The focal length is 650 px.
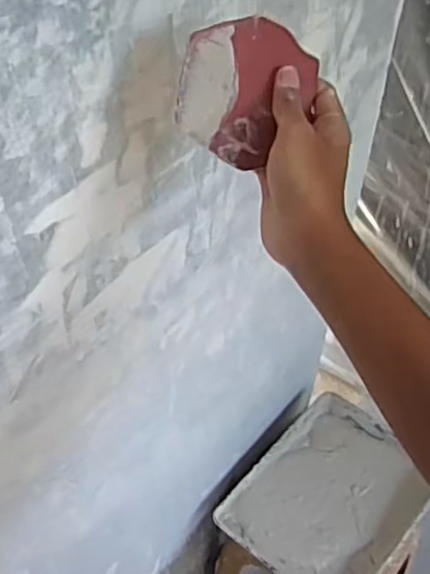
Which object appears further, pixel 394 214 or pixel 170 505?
pixel 394 214

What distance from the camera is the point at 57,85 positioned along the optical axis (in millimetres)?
453

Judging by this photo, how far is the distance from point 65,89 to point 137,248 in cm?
18.6

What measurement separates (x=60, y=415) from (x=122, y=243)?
7.37 inches

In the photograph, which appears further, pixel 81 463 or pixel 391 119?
pixel 391 119

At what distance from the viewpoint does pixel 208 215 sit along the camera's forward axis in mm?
690

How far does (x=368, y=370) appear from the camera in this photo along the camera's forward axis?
0.42m

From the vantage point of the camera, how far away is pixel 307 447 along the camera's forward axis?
1203 mm

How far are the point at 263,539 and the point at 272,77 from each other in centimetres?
85.1

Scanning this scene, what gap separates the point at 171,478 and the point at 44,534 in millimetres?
280

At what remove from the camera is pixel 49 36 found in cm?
43.2

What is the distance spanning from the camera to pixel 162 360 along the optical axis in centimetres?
75.4

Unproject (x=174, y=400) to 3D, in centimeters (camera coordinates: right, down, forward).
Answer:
(-5.4, 14.9, 83.1)

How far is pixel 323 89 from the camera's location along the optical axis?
0.48 m

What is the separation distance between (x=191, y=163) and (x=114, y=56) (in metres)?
0.16

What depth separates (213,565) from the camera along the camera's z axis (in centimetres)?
139.2

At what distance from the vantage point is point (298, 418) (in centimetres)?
123.9

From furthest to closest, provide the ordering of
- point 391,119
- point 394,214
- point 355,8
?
1. point 394,214
2. point 391,119
3. point 355,8

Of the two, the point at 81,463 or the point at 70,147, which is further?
the point at 81,463

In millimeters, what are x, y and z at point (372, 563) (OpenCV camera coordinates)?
(263, 462, 1064)

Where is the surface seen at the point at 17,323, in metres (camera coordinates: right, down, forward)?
(-0.164, 0.030, 0.520)

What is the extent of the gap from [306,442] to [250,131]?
0.85 metres

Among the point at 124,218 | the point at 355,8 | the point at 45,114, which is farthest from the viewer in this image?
the point at 355,8
